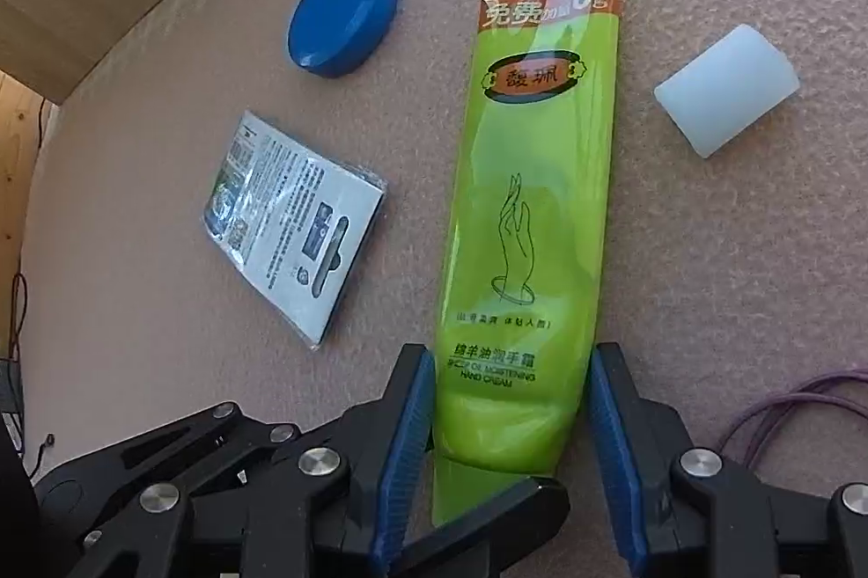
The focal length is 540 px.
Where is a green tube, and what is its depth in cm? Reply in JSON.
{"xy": [537, 217], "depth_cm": 12.6}
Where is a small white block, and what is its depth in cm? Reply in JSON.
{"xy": [726, 90], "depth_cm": 11.1}
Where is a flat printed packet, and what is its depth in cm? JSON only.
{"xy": [295, 226], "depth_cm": 18.1}
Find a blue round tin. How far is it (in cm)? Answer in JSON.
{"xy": [343, 17], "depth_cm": 18.4}
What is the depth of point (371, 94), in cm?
18.4
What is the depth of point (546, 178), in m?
0.128
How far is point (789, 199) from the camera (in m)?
0.111
